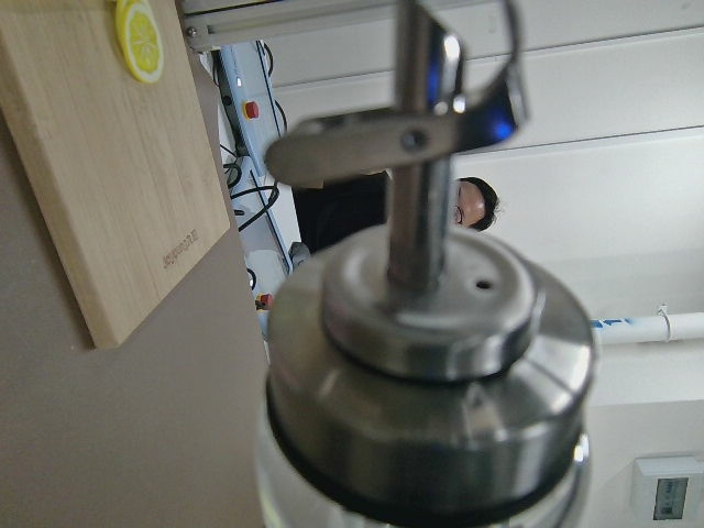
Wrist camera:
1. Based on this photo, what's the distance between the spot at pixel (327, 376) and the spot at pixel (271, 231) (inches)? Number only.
34.8
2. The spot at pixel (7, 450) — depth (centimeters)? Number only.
26.2
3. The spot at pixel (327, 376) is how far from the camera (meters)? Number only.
0.132
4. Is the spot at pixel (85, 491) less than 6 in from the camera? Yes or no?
No
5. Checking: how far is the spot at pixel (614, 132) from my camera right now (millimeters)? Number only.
2202
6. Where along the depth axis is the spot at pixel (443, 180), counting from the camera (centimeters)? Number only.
12.7
